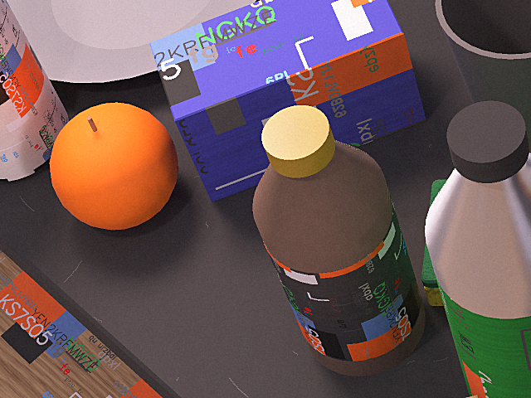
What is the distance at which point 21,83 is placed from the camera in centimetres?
87.2

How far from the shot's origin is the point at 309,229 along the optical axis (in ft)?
2.290

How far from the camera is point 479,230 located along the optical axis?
24.42 inches

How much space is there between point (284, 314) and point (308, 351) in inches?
1.08

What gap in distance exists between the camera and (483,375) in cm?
69.6

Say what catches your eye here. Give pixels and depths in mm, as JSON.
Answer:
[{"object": "box", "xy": [281, 71], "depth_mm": 821}]

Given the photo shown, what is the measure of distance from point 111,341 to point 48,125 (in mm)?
139

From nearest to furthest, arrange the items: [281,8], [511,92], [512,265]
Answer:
[512,265], [511,92], [281,8]

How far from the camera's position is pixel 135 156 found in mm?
835

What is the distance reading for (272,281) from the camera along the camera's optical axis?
83.5 centimetres

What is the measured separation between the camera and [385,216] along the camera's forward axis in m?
0.713

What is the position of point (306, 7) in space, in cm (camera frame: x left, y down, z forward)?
(-2.2, -10.2, 84.4)

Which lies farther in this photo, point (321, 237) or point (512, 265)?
point (321, 237)

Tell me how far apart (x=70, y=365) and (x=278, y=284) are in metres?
0.973

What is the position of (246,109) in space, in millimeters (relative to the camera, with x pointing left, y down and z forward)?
(10, -47, 827)

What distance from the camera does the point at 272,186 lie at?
70.2 centimetres

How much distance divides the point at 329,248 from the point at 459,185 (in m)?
0.097
